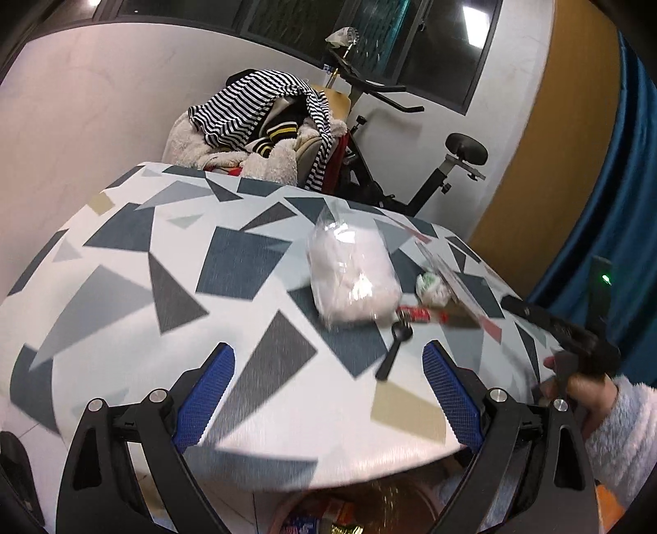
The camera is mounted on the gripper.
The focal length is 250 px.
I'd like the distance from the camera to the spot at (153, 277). about 23.4 centimetres
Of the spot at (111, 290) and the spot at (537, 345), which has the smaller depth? the spot at (111, 290)
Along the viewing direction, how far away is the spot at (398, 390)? about 22.2 centimetres
